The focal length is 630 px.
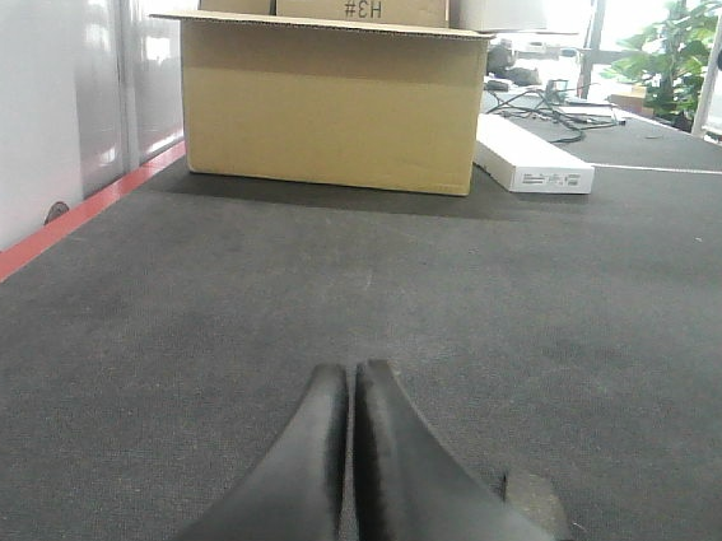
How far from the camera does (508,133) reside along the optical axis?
127.5 cm

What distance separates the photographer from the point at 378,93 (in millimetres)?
925

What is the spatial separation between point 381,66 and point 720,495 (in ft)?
2.313

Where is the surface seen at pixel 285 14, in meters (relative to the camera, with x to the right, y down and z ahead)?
(-0.112, -0.381, 0.922)

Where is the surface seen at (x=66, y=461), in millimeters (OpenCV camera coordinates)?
(-171, 111, 369)

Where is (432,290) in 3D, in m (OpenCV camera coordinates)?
(0.071, 0.021, 0.632)

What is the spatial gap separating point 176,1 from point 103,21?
1.098 ft

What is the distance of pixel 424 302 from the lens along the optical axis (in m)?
0.603

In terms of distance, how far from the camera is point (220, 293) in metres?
0.590

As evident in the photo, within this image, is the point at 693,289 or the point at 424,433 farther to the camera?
the point at 693,289

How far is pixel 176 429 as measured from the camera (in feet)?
1.319

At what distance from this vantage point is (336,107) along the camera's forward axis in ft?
3.070

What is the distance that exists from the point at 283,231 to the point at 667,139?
1.294 meters

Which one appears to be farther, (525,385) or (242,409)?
(525,385)

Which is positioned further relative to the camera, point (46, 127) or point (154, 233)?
point (46, 127)

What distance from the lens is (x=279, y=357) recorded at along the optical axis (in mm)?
492

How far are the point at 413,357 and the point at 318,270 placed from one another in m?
0.191

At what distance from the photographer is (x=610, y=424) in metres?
0.440

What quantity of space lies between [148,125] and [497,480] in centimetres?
94.6

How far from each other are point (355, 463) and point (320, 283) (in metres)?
0.530

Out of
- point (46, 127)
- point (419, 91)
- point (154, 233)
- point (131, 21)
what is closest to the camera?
point (154, 233)

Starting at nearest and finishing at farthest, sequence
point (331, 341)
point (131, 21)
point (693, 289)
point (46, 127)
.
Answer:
point (331, 341)
point (693, 289)
point (46, 127)
point (131, 21)

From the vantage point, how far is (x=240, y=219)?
0.800 metres
